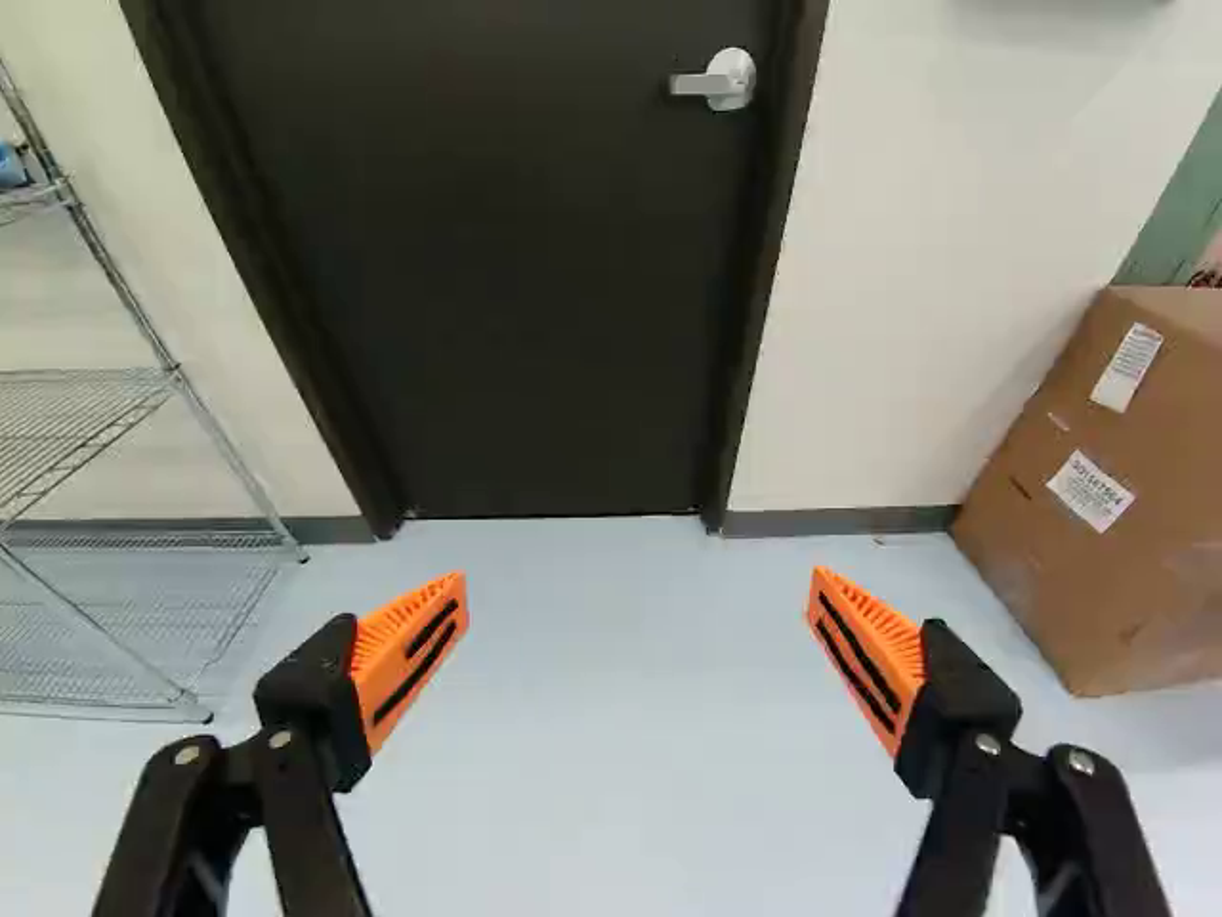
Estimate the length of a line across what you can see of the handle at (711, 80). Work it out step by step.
Physical span ≈ 13.0 cm
Opposite edges: (669, 80), (755, 80)
Apparent span = 755 − 669 = 86 px
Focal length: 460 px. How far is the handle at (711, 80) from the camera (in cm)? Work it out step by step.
Distance = focal length × physical span / apparent span = 460 × 13.0 / 86 = 69.5 cm
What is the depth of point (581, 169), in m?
0.802
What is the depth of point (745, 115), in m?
0.759
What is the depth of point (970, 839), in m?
0.084
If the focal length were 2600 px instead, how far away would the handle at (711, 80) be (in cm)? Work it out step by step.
Distance = focal length × physical span / apparent span = 2600 × 13.0 / 86 = 393.0 cm
